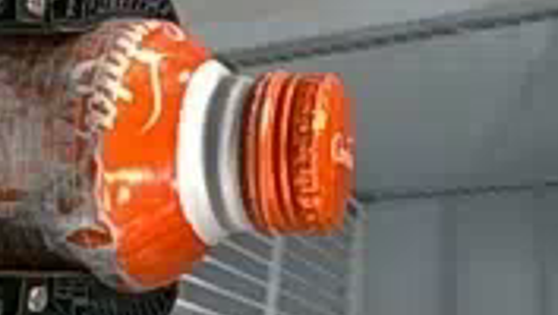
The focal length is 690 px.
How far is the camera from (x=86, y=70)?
15.1 cm

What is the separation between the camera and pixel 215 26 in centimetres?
44.7

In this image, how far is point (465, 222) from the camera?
2.232 feet

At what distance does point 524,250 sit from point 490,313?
70 mm

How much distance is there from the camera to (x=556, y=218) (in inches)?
25.00

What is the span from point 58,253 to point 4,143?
0.085ft

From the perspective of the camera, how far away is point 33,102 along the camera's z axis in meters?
0.154

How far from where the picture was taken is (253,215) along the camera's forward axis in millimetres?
160

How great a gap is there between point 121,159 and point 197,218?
23 millimetres

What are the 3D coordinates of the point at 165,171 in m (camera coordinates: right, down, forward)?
(-0.024, 0.003, 0.155)

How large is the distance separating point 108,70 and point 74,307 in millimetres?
51

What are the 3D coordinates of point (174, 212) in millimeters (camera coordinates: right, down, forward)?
(-22, 12, 157)

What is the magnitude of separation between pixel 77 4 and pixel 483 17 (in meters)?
0.293

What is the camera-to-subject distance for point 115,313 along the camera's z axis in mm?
168

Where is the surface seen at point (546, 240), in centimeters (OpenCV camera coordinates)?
(26.0, 8.2, 63.4)

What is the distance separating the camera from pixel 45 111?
0.152 m

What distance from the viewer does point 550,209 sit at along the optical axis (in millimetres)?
640

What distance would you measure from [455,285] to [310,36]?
341 millimetres
